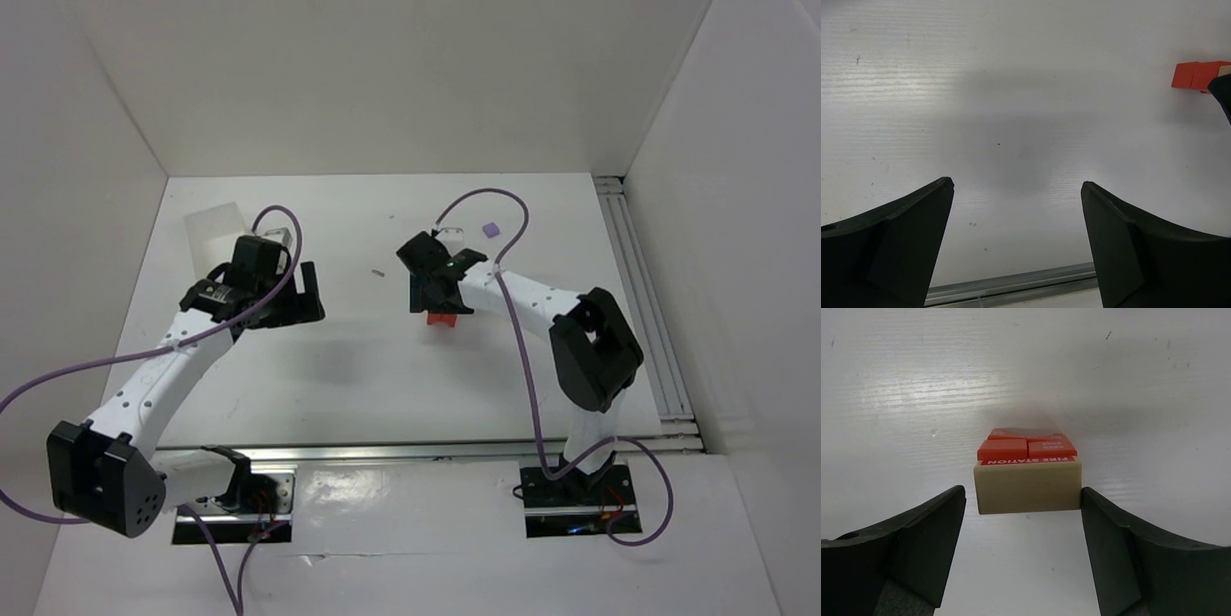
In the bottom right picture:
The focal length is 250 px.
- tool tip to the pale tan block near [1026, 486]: 13 millimetres
